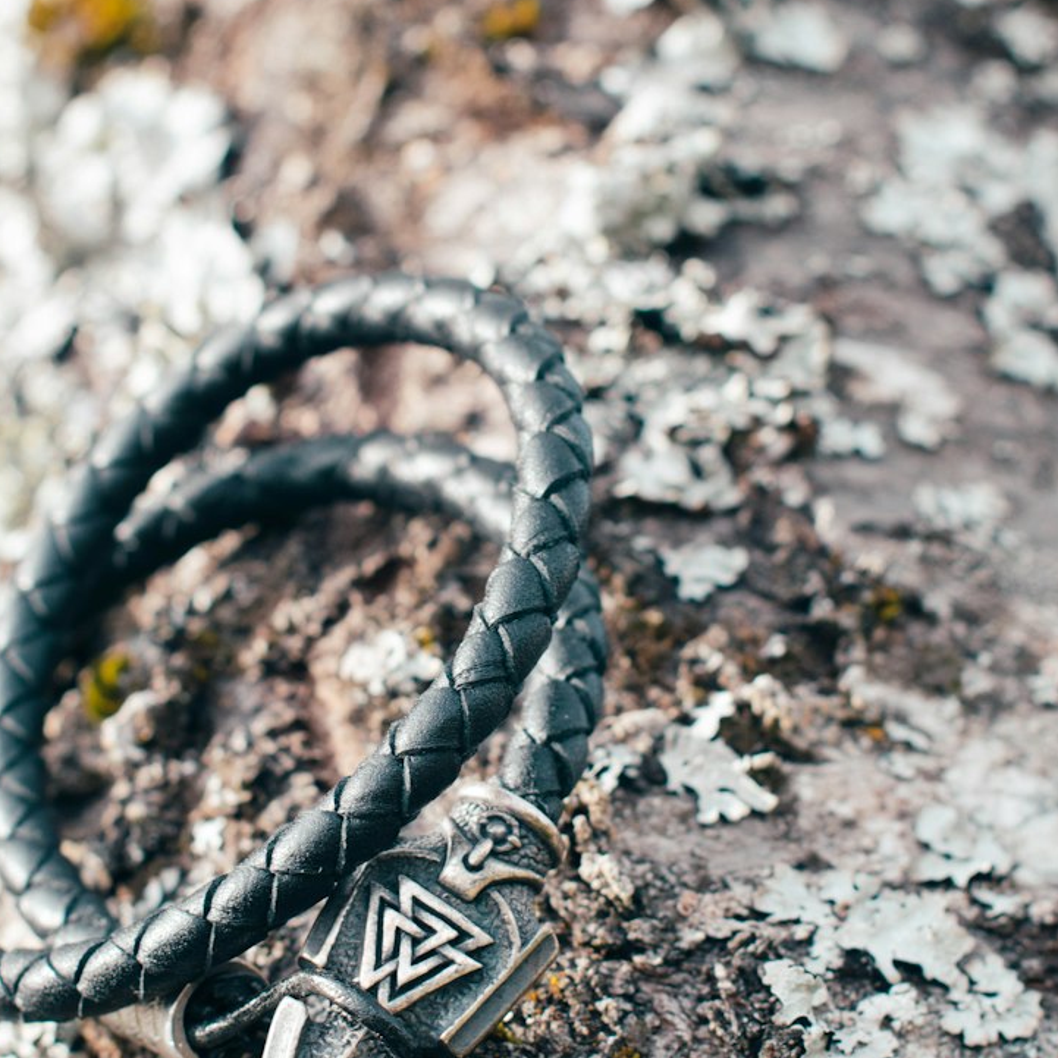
Compare the depth of the spot at x=565, y=1010 and the spot at x=976, y=421; which is closer to the camera?
A) the spot at x=976, y=421
B) the spot at x=565, y=1010

B)

How much distance lies between the silver metal pendant at pixel x=405, y=980 and the spot at x=872, y=980, point to point?
A) 5.7 cm
B) 3.9 cm

B)

in the picture how much farther away the spot at x=295, y=479 is than the spot at x=872, y=980
A) 2.9 cm
B) 1.4 cm

A)

What is the Euclidean distance between the spot at x=565, y=1010 and the black braided bracelet at pixel x=366, y=807?
A) 2.2 cm
B) 1.0 cm
C) 4.8 cm
D) 10.2 cm

A)

Estimate depth: the black braided bracelet at pixel x=366, y=807.
A) 10.2 cm
B) 6.5 cm
C) 16.0 cm
D) 25.2 cm

C)

Measure the straight-line distance from the spot at x=295, y=479 to the spot at x=976, y=421.
A) 4.1 cm
B) 6.7 cm

B)

What's the distance to the silver metal pendant at pixel x=405, y=980 from the camera position?
A) 30.6 cm
B) 15.6 cm

B)

